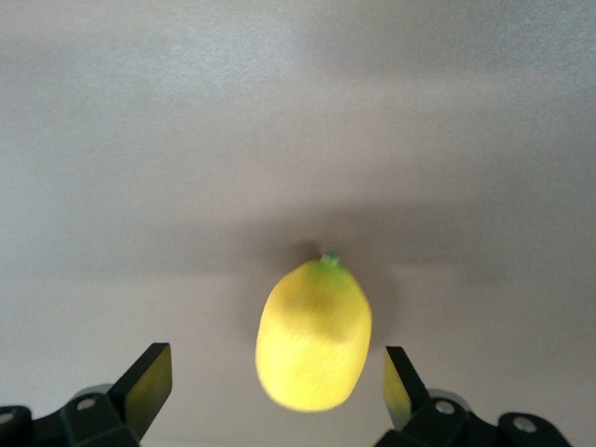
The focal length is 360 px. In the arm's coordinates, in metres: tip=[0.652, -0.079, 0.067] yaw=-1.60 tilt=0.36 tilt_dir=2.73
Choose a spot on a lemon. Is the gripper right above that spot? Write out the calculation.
Lemon: pixel (315, 337)
Going straight down, the gripper lands at: (286, 331)
Offset right in the picture ≈ 0.015 m
Offset up in the picture ≈ 0.001 m
Picture right, in the arm's axes = (cos(yaw), sin(yaw)) = (cos(-1.60), sin(-1.60)) = (-0.029, -1.000)
Picture up, in the arm's axes = (-sin(yaw), cos(yaw)) = (1.000, -0.029)
Move = offset right * picture right + offset up * picture up = 0.015 * (-0.029, -1.000) + 0.001 * (1.000, -0.029) = (0.001, -0.015) m
Goal = tip + move = (0.652, -0.079) + (0.001, -0.015) = (0.653, -0.094) m
Distance to move = sqrt(0.001^2 + (-0.015)^2) = 0.015 m
Lined up (within 0.02 m)? 0.015 < 0.02, so yes
